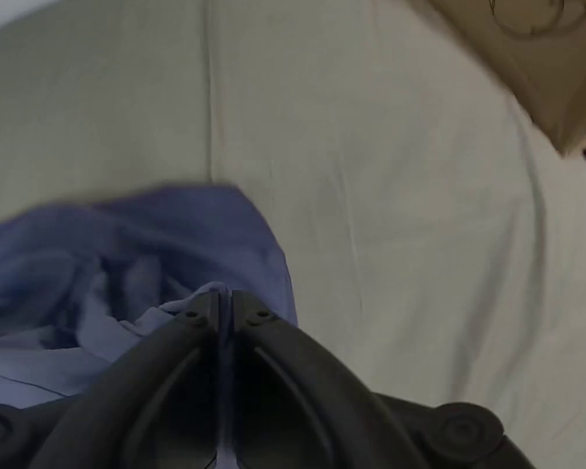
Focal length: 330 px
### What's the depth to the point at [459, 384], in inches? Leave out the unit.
8.4

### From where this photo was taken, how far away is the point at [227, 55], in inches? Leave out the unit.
12.1

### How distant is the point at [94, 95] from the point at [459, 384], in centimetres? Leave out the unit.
42.3

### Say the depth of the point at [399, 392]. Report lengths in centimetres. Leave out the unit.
21.1

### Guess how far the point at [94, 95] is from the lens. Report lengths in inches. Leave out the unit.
11.2

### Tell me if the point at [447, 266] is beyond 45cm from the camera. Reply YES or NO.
NO

